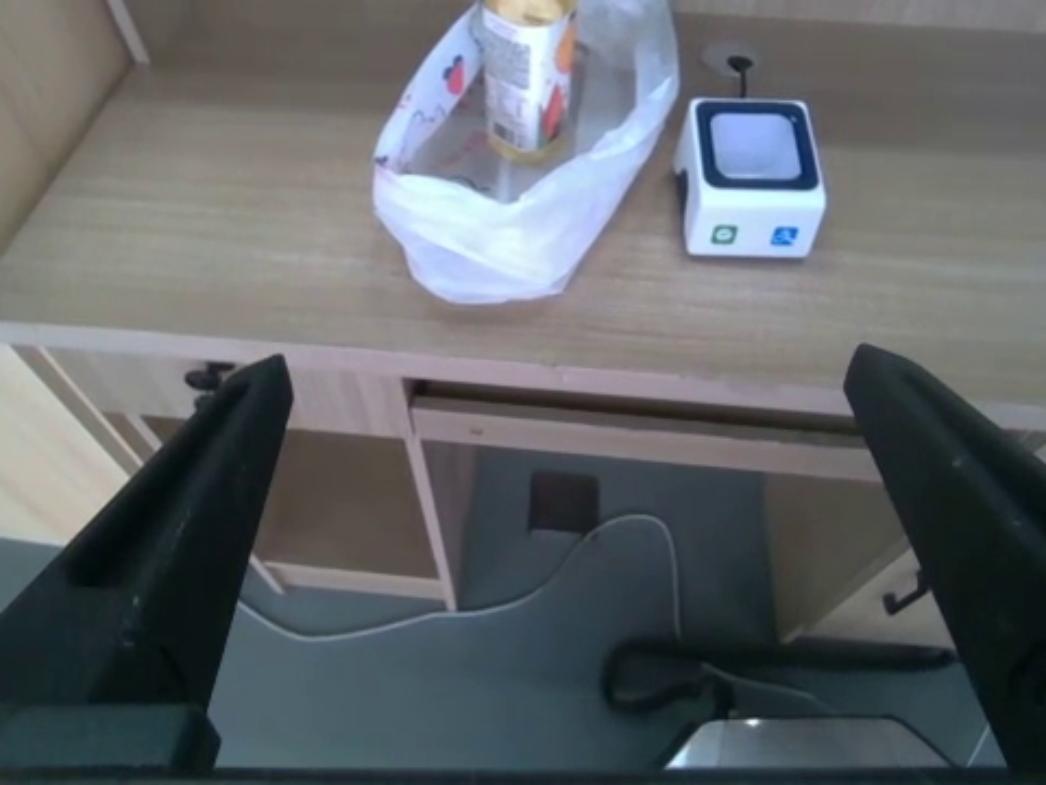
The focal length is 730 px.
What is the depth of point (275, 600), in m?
1.16
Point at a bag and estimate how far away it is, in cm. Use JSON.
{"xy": [495, 221], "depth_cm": 47.3}
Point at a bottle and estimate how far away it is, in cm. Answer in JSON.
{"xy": [515, 55], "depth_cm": 54.9}
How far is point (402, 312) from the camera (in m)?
0.54
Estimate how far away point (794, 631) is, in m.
1.03
